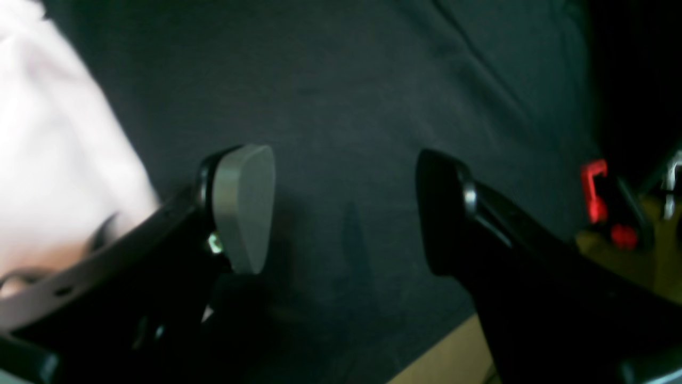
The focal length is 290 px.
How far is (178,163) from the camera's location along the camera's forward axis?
0.547 feet

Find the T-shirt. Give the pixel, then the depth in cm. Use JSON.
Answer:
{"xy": [58, 160], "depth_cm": 14.5}

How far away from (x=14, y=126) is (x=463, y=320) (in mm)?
318

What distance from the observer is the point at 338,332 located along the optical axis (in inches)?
8.15

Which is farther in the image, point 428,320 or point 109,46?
point 428,320

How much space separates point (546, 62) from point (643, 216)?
0.583 ft

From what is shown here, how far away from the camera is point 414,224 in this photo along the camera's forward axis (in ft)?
0.744

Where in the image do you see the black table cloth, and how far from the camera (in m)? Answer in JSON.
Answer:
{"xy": [372, 80], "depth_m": 0.209}

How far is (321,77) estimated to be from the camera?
7.70 inches

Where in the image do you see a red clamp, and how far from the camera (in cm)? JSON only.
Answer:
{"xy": [598, 210], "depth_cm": 29.9}

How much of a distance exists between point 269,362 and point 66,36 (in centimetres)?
21.6

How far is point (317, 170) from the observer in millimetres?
197

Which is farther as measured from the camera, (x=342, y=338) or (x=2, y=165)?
(x=342, y=338)

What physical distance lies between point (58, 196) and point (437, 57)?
0.258 metres

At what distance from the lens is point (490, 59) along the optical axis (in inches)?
9.82

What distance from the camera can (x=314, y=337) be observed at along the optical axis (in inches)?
7.89

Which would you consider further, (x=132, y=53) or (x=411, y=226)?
(x=411, y=226)

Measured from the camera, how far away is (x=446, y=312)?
24.1 cm

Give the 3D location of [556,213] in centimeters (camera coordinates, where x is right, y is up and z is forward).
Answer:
(21.1, -2.1, 28.6)

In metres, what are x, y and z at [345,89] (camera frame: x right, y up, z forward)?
(0.003, 0.071, 0.202)
